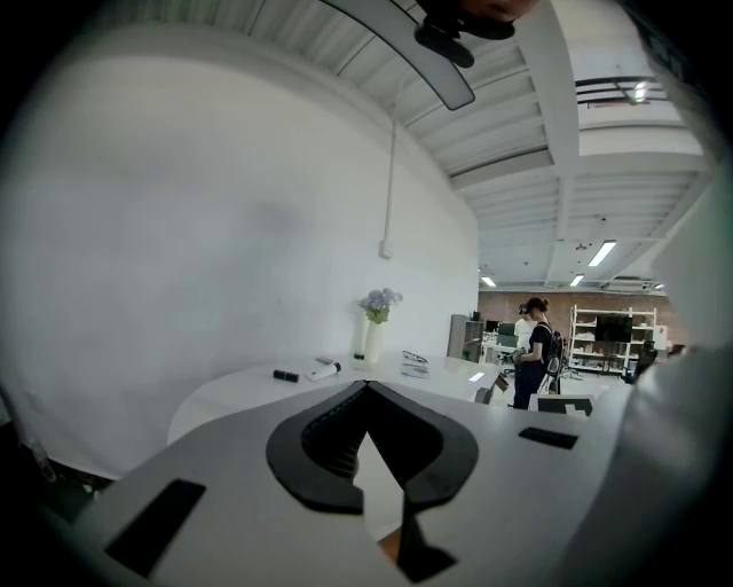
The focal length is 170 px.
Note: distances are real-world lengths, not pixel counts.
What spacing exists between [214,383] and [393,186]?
1.293 m

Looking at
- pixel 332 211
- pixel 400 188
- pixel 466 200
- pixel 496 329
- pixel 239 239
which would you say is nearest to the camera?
pixel 239 239

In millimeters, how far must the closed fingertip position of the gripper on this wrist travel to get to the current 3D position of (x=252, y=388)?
417

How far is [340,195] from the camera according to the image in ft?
2.530

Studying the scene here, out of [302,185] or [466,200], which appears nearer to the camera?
[302,185]

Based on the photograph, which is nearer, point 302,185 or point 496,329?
point 302,185

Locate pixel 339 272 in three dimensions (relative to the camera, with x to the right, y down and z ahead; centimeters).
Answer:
(-11.6, -10.8, 78.2)

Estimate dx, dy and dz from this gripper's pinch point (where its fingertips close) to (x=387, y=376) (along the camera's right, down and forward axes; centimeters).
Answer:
(7.5, 24.1, 48.2)

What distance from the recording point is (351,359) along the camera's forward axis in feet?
2.415

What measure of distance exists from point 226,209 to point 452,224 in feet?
6.118

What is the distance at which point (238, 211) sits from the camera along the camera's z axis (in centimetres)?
50.1

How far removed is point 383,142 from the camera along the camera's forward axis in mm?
957

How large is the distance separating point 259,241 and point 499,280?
519.2 centimetres

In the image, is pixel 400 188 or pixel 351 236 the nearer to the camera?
pixel 351 236

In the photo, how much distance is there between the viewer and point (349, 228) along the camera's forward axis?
0.810 meters

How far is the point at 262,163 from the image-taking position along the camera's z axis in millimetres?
530

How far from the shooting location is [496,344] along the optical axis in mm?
4122

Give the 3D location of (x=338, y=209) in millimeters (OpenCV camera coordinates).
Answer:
(-125, -411, 765)

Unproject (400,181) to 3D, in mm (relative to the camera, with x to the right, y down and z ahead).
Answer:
(246, -794, 1064)

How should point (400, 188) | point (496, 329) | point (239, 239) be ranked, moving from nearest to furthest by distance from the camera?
point (239, 239) → point (400, 188) → point (496, 329)

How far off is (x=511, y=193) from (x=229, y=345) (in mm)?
2943

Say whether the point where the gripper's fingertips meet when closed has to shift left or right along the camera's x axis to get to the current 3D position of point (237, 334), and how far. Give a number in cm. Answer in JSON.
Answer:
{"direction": "left", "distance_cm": 45.0}

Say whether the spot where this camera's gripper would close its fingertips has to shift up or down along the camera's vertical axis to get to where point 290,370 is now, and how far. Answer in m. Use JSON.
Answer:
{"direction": "down", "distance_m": 0.190}

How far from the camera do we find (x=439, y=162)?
148.3 centimetres

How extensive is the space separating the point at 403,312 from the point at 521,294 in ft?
15.899

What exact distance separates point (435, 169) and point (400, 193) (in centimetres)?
82.8

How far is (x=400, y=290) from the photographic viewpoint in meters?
1.058
